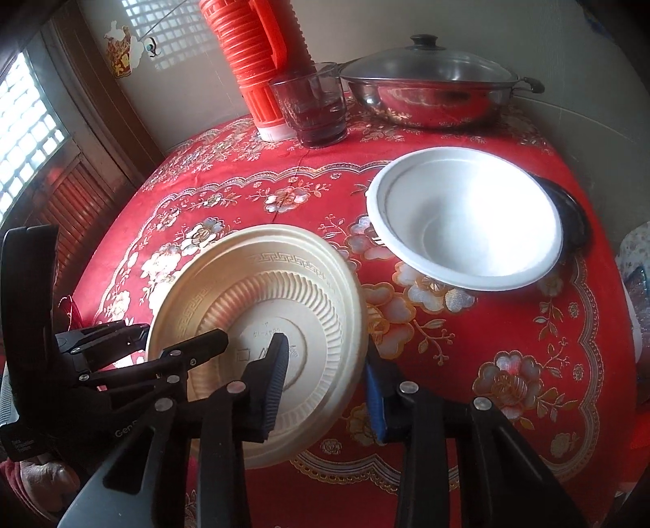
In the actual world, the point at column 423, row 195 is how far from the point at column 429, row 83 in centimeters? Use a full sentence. The point at column 429, row 83 lies at a distance from the point at column 423, row 195 of about 13.2 cm.
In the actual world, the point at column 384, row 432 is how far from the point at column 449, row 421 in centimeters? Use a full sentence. The point at column 449, row 421 lies at a distance from the point at column 384, row 432 of about 2.2 cm.
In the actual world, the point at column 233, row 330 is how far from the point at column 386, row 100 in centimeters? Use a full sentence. The point at column 386, row 100 lies at a distance from the point at column 233, row 330 of about 30.3 cm.
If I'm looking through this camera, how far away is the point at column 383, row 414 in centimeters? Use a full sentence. From the viewpoint of this photo, the point at column 383, row 414 is 7.0 cm away.
